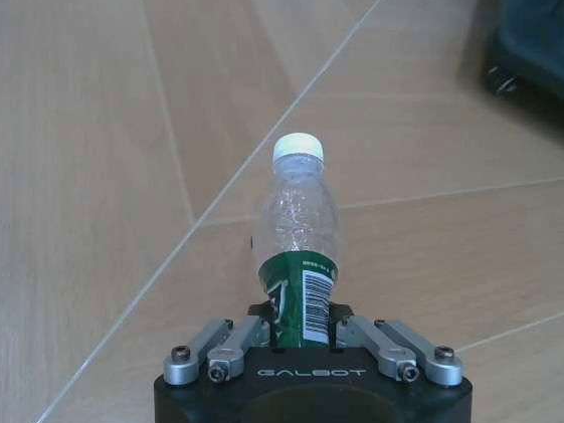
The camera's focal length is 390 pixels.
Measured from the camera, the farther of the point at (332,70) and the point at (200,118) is the point at (332,70).
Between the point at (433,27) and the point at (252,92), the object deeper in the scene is the point at (433,27).
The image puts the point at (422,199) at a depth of 387 mm.
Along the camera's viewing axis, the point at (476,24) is 645 mm out.
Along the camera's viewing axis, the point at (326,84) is 443 mm out.
